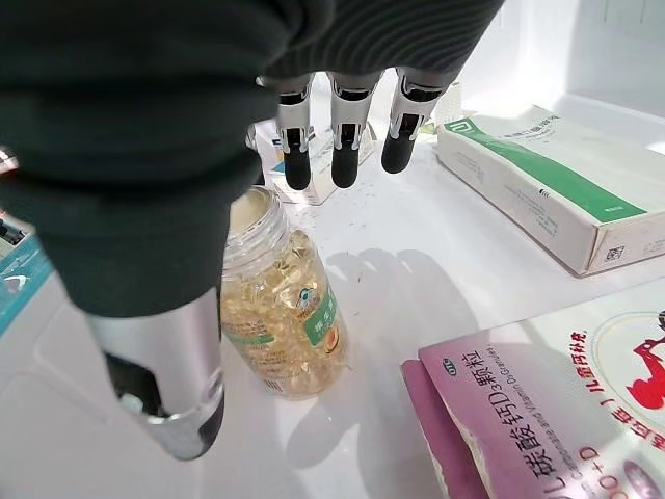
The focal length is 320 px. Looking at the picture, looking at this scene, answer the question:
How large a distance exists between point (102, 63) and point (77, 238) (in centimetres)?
2.6

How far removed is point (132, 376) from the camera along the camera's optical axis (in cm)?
6.5

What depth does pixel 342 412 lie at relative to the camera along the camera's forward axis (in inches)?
6.01

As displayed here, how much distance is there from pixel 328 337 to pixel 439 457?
0.211ft

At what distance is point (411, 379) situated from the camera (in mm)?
127

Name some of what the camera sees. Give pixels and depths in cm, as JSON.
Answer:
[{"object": "bottle", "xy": [287, 313], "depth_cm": 13.1}, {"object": "pink box", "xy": [540, 405], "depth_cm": 10.6}]

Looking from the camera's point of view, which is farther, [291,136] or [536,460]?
[291,136]

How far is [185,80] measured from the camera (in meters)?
0.05

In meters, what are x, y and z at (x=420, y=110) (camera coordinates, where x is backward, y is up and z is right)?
(-0.126, 0.057, 0.037)

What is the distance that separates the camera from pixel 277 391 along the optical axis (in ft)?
0.53

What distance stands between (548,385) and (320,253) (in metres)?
0.17

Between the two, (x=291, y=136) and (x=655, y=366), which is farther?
(x=291, y=136)

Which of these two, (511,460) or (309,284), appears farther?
(309,284)

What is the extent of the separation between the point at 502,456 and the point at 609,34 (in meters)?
0.39

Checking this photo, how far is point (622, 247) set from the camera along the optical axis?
16.4cm

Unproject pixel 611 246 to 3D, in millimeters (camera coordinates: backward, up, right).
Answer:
(-164, 4, 147)

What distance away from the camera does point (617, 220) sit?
0.16 m

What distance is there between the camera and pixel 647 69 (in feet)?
0.87
